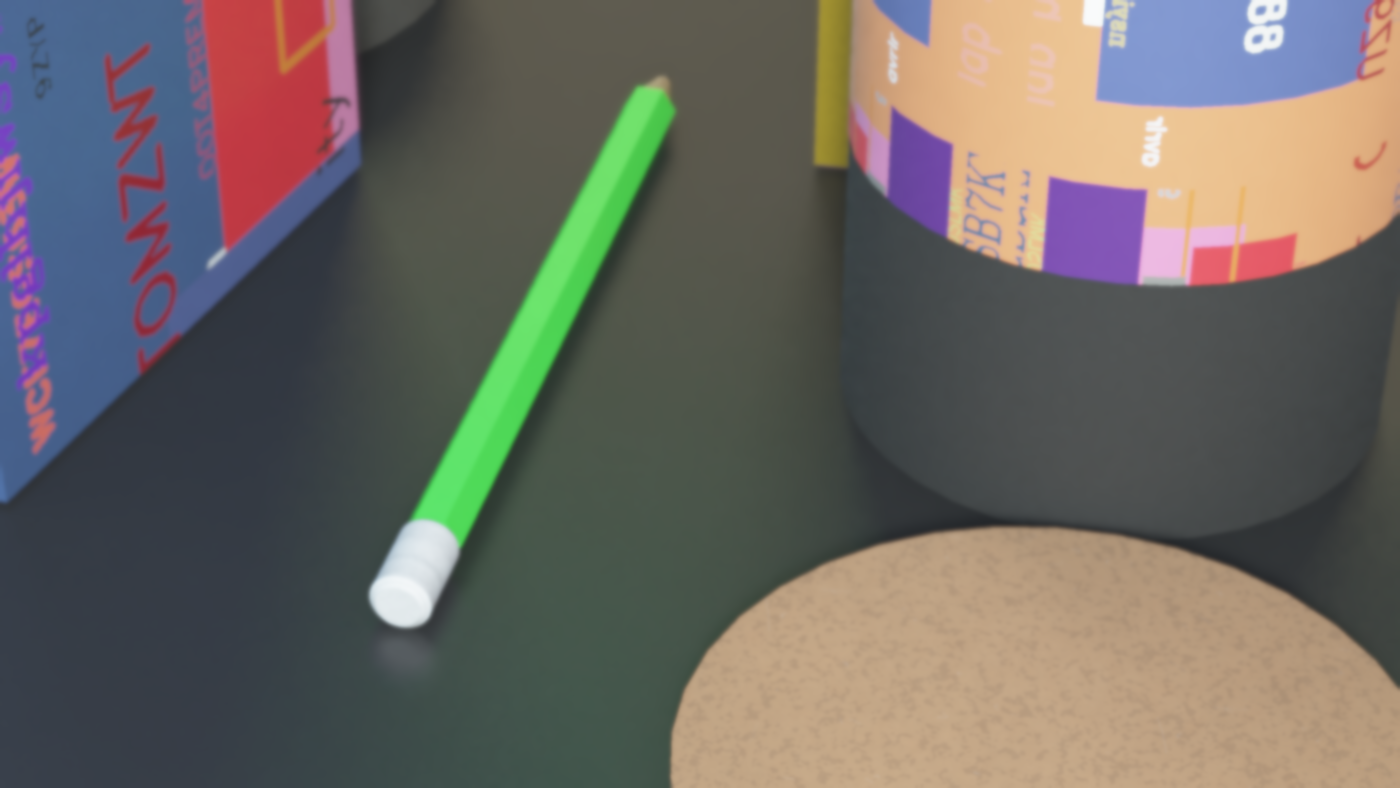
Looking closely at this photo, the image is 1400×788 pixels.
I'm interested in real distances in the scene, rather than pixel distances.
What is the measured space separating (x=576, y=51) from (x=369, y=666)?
0.525 ft

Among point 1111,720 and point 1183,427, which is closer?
point 1111,720

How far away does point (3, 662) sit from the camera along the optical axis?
1.311 feet

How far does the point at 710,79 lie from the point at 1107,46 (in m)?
0.149

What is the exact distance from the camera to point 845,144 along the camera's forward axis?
1.626ft

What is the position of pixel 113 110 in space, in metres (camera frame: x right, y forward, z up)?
(-0.078, 0.427, 0.038)

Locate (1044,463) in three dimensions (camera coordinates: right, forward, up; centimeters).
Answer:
(4.5, 41.7, -0.9)

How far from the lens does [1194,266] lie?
397 millimetres

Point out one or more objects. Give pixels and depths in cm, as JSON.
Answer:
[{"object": "pencil", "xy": [519, 366], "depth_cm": 44.1}]

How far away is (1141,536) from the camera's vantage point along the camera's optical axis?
42.1 cm

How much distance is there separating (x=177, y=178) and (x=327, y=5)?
43mm

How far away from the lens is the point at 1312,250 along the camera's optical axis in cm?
40.2

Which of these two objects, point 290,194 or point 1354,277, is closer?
point 1354,277

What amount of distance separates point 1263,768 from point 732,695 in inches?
2.52

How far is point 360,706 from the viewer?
39.3 centimetres

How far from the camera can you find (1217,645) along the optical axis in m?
0.398

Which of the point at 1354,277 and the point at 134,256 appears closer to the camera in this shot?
the point at 1354,277

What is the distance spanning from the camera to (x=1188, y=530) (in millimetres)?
421
